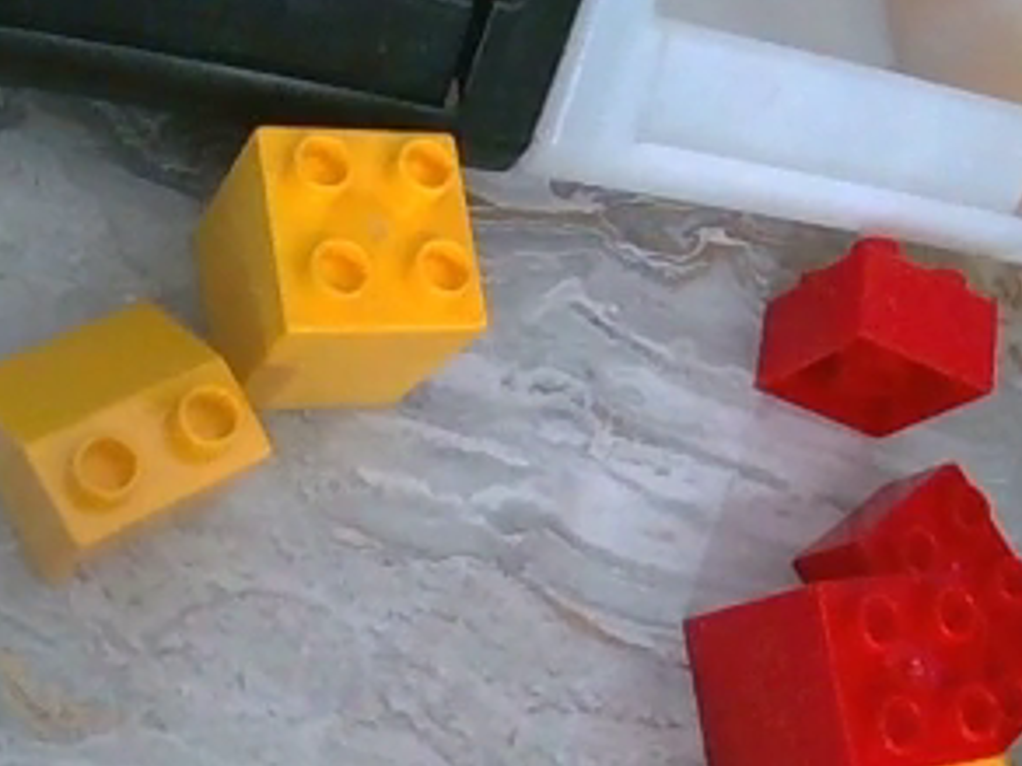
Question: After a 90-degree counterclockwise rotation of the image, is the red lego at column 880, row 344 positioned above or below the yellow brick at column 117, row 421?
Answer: above

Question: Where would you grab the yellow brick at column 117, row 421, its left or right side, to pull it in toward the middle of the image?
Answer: right

